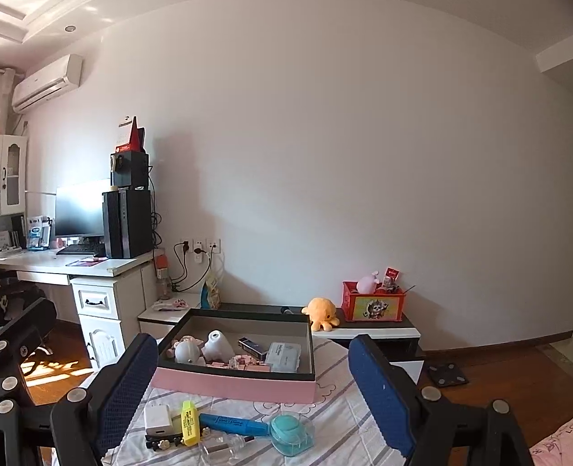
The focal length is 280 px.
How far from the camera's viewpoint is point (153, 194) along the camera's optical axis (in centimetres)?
161.5

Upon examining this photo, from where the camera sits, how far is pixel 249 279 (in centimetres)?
164.9

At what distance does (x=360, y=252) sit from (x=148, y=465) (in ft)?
5.031

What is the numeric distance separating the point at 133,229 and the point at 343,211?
118.0 centimetres

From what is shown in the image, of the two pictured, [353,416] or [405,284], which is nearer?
[353,416]

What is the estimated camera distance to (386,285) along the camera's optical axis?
1.577m

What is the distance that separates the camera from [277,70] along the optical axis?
60.64 inches

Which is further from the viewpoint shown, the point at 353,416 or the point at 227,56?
the point at 227,56

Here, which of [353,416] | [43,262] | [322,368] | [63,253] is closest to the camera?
[353,416]

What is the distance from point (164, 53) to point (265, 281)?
171.7 centimetres

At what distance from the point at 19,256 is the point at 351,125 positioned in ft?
8.061

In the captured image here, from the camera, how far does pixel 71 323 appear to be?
1.770m

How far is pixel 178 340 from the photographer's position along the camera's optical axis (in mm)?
518

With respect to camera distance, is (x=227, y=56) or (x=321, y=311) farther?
(x=227, y=56)

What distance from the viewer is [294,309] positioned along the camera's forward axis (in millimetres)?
1557

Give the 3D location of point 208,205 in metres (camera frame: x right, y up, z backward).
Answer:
(-0.458, 0.170, -1.616)

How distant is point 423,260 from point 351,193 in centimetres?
62.0

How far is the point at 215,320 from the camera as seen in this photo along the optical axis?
619 millimetres

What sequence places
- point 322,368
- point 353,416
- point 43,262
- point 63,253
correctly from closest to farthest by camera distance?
point 353,416 < point 322,368 < point 43,262 < point 63,253

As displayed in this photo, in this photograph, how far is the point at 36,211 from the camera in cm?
165.9

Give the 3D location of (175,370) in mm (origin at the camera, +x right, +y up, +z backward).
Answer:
(-177, -222, -388)

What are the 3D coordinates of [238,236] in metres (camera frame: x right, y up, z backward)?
(-0.280, -0.018, -1.629)

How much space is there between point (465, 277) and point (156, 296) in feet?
6.600
